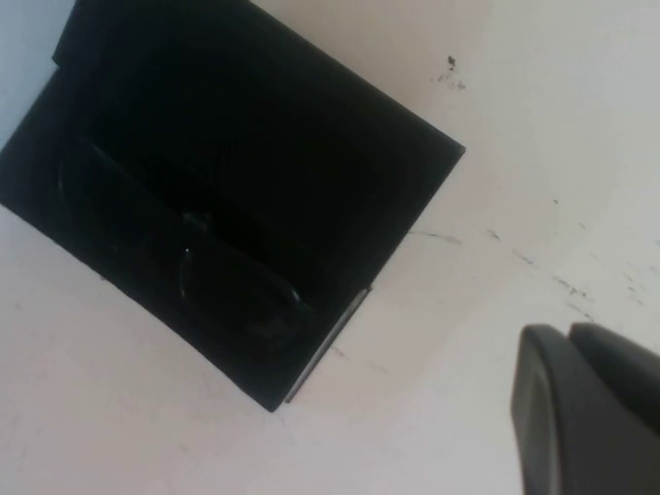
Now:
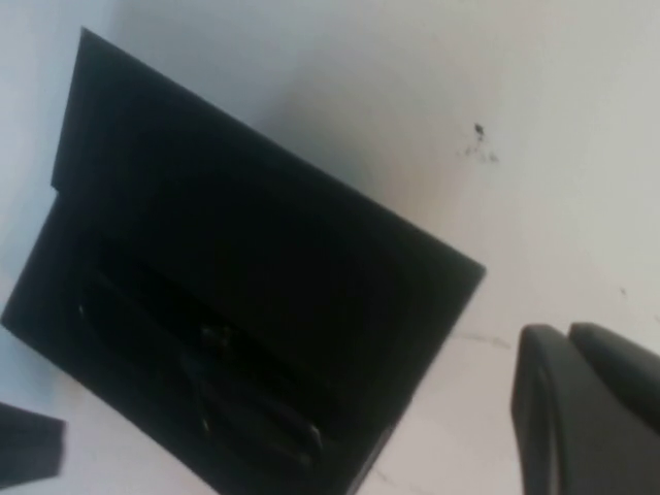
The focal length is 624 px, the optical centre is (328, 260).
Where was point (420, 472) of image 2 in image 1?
[373, 349]
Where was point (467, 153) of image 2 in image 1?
[439, 79]
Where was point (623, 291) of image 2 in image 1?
[556, 200]
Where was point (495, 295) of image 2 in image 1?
[452, 200]
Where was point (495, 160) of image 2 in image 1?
[463, 88]
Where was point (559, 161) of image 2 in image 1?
[515, 92]
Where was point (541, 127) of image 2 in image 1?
[503, 63]
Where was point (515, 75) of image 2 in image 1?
[484, 20]
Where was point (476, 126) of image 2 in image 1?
[450, 58]
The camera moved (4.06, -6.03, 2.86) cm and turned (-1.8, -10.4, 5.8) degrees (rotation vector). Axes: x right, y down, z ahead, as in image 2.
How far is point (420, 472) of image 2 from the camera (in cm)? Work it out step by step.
Match in image 1: (373, 349)
Lens distortion: small
Without the rotation = (373, 349) rotated by (1.8, 10.4, -5.8) degrees = (497, 321)
Shift in y = 321 - 472 = -151 px
Pixels from centre = 321 - 260 = 61 px
Depth = (focal length × move down - pixels from centre × move ahead) / shift = (624 × (-6.03) - 61 × 2.86) / (-151) = (-3762.72 - 174.46) / (-151) = -3937.18 / (-151) = 26.1 cm
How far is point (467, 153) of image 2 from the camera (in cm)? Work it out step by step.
Match in image 1: (439, 79)
Lens distortion: small
Without the rotation = (439, 79) rotated by (1.8, 10.4, -5.8) degrees = (541, 31)
Shift in y = 31 - 153 = -122 px
Pixels from centre = 31 - 260 = -229 px
Depth = (focal length × move down - pixels from centre × move ahead) / shift = (624 × (-6.03) - (-229) × 2.86) / (-122) = (-3762.72 - (-654.94)) / (-122) = -3107.78 / (-122) = 25.5 cm
